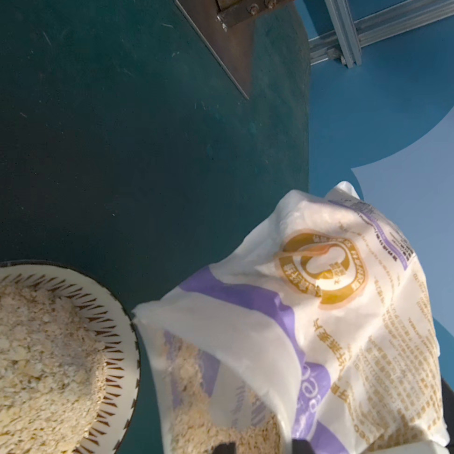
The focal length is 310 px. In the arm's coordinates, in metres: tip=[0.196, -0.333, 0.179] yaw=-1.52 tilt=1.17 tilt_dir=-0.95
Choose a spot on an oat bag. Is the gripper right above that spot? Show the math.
Oat bag: at (354, 303)
Going straight down, the gripper lands at: (183, 424)
Error right in the image ≈ 0.050 m
Error up in the image ≈ 0.038 m
Image right, in the arm's axes = (cos(yaw), sin(yaw)) = (cos(-1.52), sin(-1.52)) = (0.051, -0.999)
Image up, in the arm's axes = (-sin(yaw), cos(yaw)) = (0.999, 0.051)
Move = error right × image right + error up × image up = 0.050 × (0.051, -0.999) + 0.038 × (0.999, 0.051) = (0.041, -0.048) m
Target = tip + move = (0.196, -0.333) + (0.041, -0.048) = (0.237, -0.381) m
Length of the move = √(0.041² + (-0.048)²) = 0.063 m
Lined up (within 0.02 m)? 0.063 ≥ 0.02, so no
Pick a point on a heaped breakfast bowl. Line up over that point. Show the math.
Heaped breakfast bowl: at (117, 337)
Going straight down, the gripper lands at: (183, 424)
Error right in the image ≈ 0.040 m (as if seen from straight overhead; perspective puts the point's pixel left of the landing spot)
Error up in the image ≈ 0.017 m
Image right, in the arm's axes = (cos(yaw), sin(yaw)) = (cos(-1.52), sin(-1.52)) = (0.051, -0.999)
Image up, in the arm's axes = (-sin(yaw), cos(yaw)) = (0.999, 0.051)
Move = error right × image right + error up × image up = 0.040 × (0.051, -0.999) + 0.017 × (0.999, 0.051) = (0.019, -0.039) m
Target = tip + move = (0.196, -0.333) + (0.019, -0.039) = (0.215, -0.372) m
Length of the move = √(0.019² + (-0.039)²) = 0.043 m
Lined up to begin with (within 0.02 m)? 0.043 ≥ 0.02, so no
